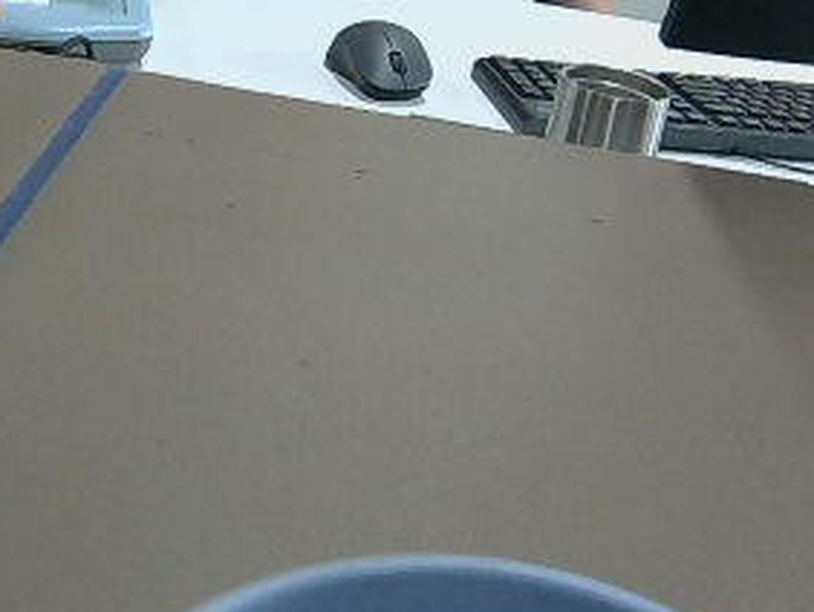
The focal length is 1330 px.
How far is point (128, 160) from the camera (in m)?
0.54
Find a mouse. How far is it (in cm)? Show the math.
Position in the image: (376, 56)
Edges: (327, 60), (428, 60)
Apparent span = 428 − 327 = 101 px
Real span ≈ 7.7 cm
Distance = focal length × real span ÷ apparent span = 1330 × 7.7 ÷ 101 = 101.4 cm
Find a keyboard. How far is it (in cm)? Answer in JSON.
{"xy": [723, 114], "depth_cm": 101.0}
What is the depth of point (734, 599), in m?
0.34
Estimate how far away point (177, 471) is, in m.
0.36
